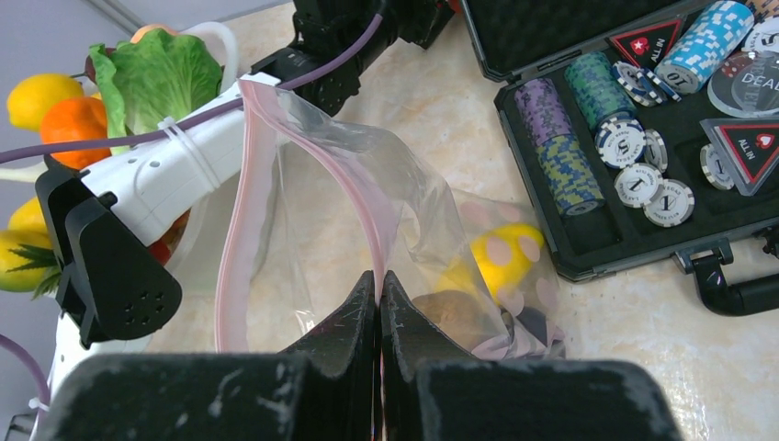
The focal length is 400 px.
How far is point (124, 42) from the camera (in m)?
0.409
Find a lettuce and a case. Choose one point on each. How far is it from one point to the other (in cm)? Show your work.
Lettuce: pixel (158, 77), depth ≈ 38.4 cm
Case: pixel (531, 36), depth ≈ 40.8 cm
Gap in the image plane ≈ 37.6 cm
Depth gap = 40.8 − 38.4 = 2.4 cm
Total distance = √(gap in the image plane² + depth gap²) = √(37.6² + 2.4²) = 37.7 cm
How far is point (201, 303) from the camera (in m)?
0.547
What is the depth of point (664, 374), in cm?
33.2
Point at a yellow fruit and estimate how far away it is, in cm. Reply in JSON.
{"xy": [25, 220], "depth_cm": 45.0}
